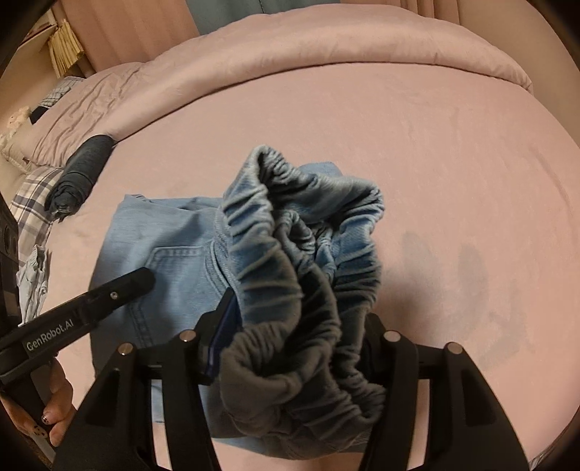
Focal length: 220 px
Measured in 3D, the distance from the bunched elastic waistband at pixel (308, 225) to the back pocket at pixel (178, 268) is 108 mm.
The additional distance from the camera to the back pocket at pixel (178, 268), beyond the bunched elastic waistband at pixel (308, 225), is 41 mm.
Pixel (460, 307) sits 115 mm from the camera.
